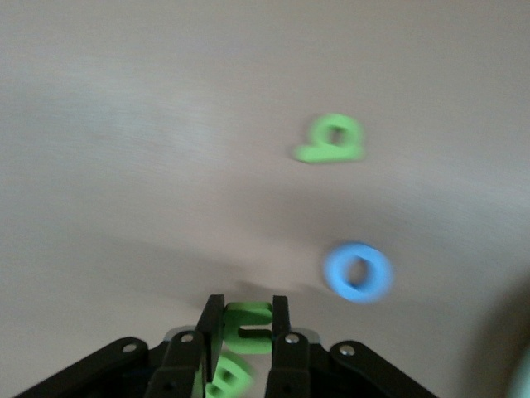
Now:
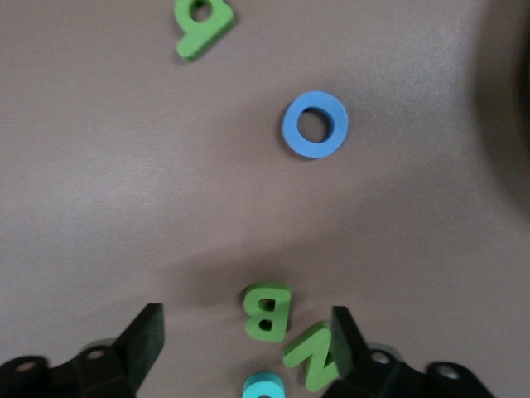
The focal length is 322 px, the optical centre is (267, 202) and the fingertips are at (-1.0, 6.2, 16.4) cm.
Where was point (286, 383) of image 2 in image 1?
out of view
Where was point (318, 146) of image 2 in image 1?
[353, 291]
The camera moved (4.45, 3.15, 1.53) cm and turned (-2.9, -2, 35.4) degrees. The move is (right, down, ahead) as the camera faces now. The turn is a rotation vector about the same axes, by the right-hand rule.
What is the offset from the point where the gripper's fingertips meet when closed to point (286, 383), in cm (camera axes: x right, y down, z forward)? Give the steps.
Match in image 1: out of view, so can't triangulate
Depth by eye: about 19.0 cm
Right of the camera = (x - centre x) * depth / focal length = (286 - 267) * 19.0 / 322 = 1.1 cm
Down from the camera = (y - centre y) * depth / focal length = (383 - 202) * 19.0 / 322 = 10.7 cm
Offset = (right, down, depth) - fingertips = (1.1, 10.7, 19.0) - (-1.0, 6.2, 16.4) = (2.1, 4.5, 2.6) cm
Between the fingers? no
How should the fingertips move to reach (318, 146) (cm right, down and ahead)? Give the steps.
Match in image 1: (353, 291)
Lens distortion: small
Corrected for the turn = (353, 291) rotated by (2.9, 2, -35.4) degrees = (395, 206)
Parallax in x = 395 - 318 = 77 px
Pixels from centre = 395 - 267 = 128 px
Depth = (focal length * move right - pixels from centre * move ahead) / parallax = (322 * 4.45 - 128 * 1.53) / 77 = (1432.9 - 195.84) / 77 = 1237.06 / 77 = 16.1 cm
Right of the camera = (x - centre x) * depth / focal length = (318 - 267) * 16.1 / 322 = 2.6 cm
Down from the camera = (y - centre y) * depth / focal length = (146 - 202) * 16.1 / 322 = -2.8 cm
Offset = (right, down, depth) - fingertips = (2.6, -2.8, 16.1) - (-1.0, 6.2, 16.4) = (3.6, -9.0, -0.3) cm
Between the fingers? no
